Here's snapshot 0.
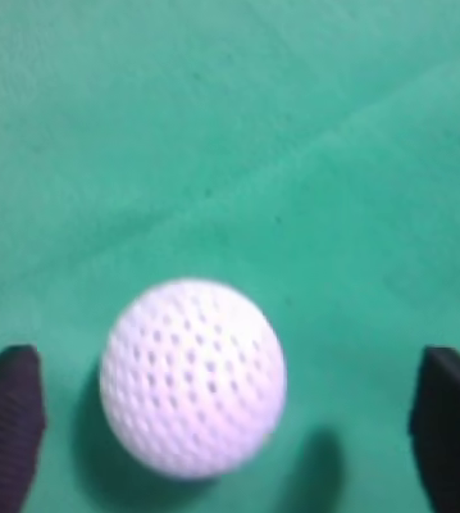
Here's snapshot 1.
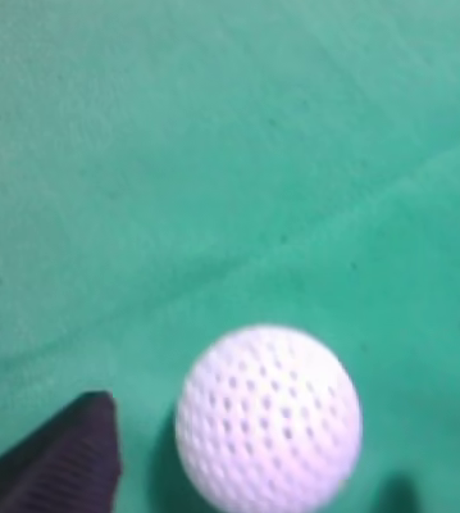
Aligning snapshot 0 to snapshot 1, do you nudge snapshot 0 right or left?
Right

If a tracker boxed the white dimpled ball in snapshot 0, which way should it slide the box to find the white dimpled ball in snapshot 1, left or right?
Right

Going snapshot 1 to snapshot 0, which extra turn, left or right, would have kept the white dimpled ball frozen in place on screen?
Left

